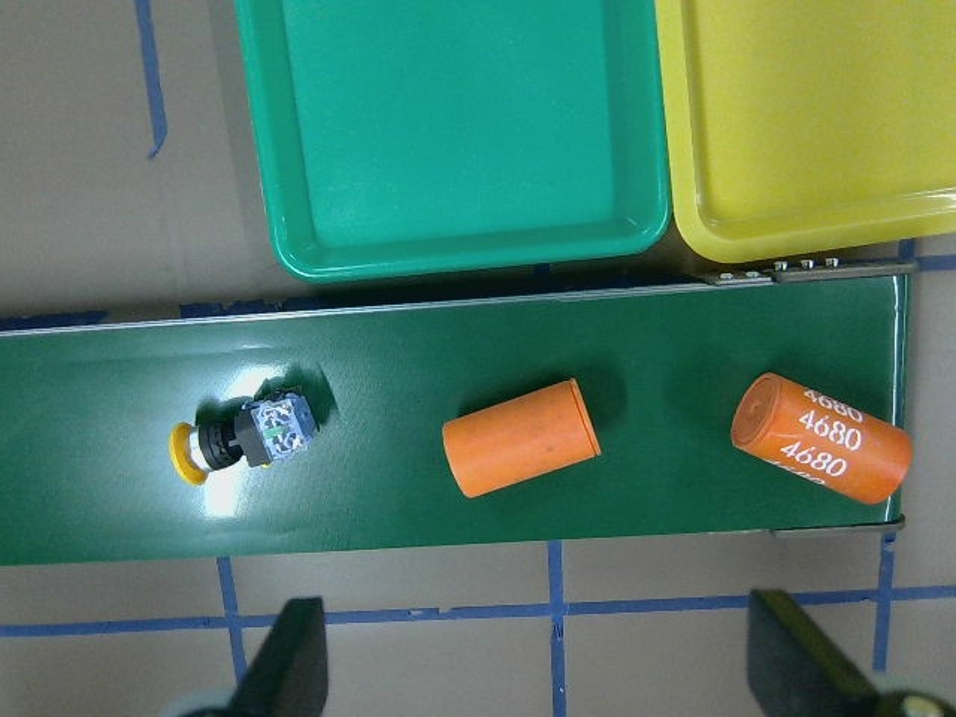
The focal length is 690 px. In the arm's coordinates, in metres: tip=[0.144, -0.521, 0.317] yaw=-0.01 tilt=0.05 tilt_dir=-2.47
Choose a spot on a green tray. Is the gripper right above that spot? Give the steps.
Green tray: pixel (439, 135)
Where the gripper would land: (520, 399)
Offset right in the image ≈ -0.049 m
Offset up in the image ≈ 0.158 m
Image right, in the arm's axes = (cos(yaw), sin(yaw)) = (cos(-0.01), sin(-0.01)) = (1.000, -0.010)
Image up, in the arm's axes = (-sin(yaw), cos(yaw)) = (0.010, 1.000)
Move = offset right * image right + offset up * image up = -0.049 * (1.000, -0.010) + 0.158 * (0.010, 1.000) = (-0.047, 0.158) m
Goal = tip + move = (0.144, -0.521) + (-0.047, 0.158) = (0.097, -0.363) m
Length of the move = sqrt((-0.047)^2 + 0.158^2) = 0.165 m
Lined up (within 0.02 m)? 0.165 >= 0.02, so no
